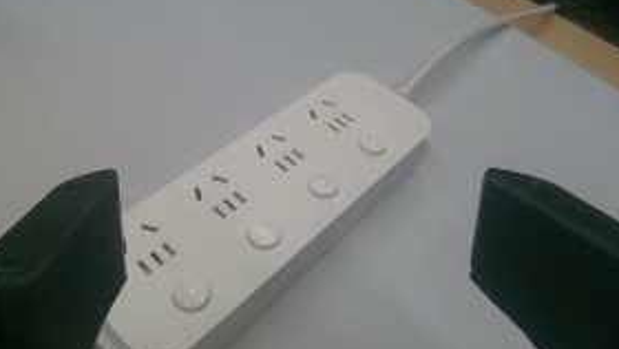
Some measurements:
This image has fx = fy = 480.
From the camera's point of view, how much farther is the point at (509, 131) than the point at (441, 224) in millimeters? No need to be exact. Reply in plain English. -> 63 mm farther.
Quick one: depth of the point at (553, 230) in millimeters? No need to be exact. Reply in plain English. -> Looks like 84 mm.
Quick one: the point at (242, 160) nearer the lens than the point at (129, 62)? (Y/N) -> Y
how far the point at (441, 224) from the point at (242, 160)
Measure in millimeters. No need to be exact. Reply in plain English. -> About 117 mm.
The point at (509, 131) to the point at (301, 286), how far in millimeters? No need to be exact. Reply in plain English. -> Roughly 191 mm in a straight line.
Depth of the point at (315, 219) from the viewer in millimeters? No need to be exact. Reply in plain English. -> The camera is 225 mm from the point at (315, 219).
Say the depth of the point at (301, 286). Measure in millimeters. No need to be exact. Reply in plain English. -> Depth: 237 mm.
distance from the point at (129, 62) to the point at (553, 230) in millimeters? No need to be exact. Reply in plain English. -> Just about 299 mm.
